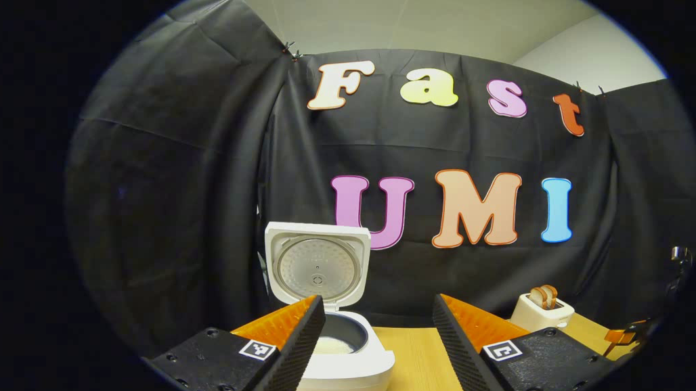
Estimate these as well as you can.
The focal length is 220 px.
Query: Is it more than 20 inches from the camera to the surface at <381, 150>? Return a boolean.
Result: true
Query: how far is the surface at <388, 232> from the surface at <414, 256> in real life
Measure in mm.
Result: 144 millimeters
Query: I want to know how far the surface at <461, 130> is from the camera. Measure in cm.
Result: 73.6 centimeters
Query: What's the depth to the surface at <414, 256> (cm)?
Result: 75.3 centimeters
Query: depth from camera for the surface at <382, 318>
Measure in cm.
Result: 76.5 centimeters
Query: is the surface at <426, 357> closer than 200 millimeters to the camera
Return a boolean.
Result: false
